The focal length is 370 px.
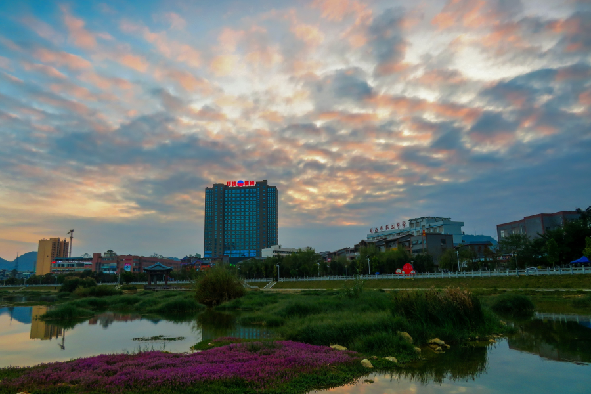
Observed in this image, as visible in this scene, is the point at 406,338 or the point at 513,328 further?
the point at 513,328

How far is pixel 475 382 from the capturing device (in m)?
9.28

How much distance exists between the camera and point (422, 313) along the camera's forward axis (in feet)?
51.5

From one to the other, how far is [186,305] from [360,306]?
20364 millimetres

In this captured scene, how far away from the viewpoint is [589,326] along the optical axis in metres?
17.3

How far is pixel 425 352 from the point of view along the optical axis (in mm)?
12773

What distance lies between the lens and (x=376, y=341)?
12.8m

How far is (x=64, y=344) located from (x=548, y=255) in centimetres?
5397

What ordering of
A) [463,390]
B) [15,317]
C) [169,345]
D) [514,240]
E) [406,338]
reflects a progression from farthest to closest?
[514,240] > [15,317] > [169,345] > [406,338] > [463,390]

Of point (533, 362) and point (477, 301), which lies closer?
point (533, 362)

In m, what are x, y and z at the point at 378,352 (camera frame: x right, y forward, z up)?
(2.73, 12.16, -5.10)

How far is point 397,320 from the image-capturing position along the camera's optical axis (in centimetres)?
1453

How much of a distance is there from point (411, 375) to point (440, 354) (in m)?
3.06

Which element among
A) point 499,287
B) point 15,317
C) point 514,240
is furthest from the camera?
point 514,240

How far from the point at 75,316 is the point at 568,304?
38325mm

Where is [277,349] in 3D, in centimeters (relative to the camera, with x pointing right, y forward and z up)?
(-60, 1240, -509)

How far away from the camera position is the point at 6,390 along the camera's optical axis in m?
8.84

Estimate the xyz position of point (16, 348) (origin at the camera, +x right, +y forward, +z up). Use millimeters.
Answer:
(-12639, 16781, -6863)

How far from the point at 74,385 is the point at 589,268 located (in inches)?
1802

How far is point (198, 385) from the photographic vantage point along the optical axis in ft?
28.9

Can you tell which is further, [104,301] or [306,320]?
[104,301]

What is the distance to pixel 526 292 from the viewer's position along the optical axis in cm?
3538

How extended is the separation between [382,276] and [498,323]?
161 feet
